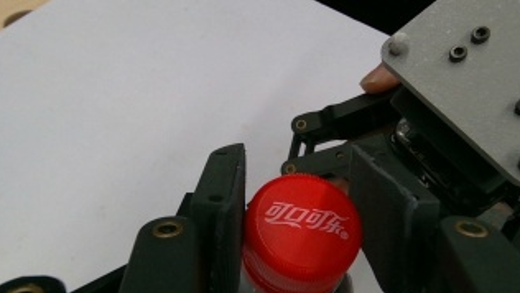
| the red cap located at (303, 219) physical width | 3.0cm |
